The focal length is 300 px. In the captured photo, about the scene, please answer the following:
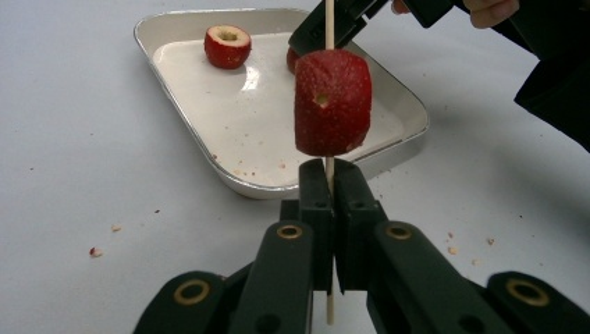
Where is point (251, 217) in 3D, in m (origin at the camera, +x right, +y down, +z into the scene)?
(-0.020, 0.023, 0.136)

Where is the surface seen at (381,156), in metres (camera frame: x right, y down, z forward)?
(0.053, -0.007, 0.187)

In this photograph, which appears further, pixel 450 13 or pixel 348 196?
pixel 450 13

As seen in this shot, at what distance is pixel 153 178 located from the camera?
0.14 metres

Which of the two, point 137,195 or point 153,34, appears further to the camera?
point 153,34

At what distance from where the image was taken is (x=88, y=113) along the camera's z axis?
5.89 inches

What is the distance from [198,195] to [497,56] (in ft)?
1.27

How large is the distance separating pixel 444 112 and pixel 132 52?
0.23 metres

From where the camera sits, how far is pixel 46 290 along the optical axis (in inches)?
3.92

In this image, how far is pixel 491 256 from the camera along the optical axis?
0.16 meters

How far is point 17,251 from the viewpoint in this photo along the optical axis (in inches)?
4.11

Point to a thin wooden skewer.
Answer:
(330,27)

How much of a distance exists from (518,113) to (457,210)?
168 millimetres

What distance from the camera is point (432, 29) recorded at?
358mm

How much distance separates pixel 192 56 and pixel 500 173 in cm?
22.3

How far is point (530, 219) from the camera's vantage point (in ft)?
0.61

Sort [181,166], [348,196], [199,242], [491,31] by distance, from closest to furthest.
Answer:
[348,196]
[199,242]
[181,166]
[491,31]

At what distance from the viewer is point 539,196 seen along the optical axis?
0.20 m
